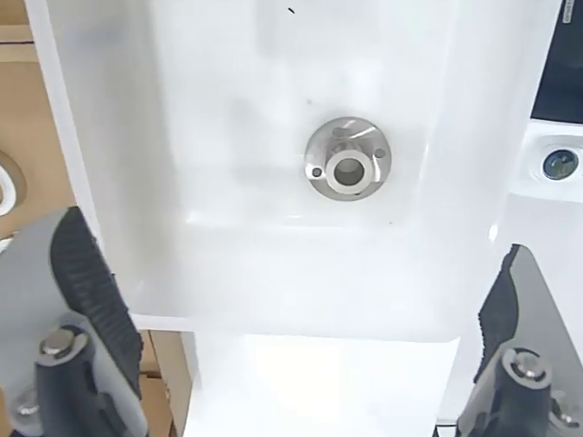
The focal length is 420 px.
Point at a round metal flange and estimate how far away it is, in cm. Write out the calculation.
Location: (348, 157)
Edges: (305, 158), (390, 158)
Size in the image = 390 - 305 = 85 px
True size ~ 5.5 cm
Distance from the camera = focal length * true size / size in the image = 420 * 5.5 / 85 = 27.2 cm
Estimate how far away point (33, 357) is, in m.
0.08
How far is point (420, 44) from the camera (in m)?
0.24
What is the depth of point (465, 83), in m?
0.25
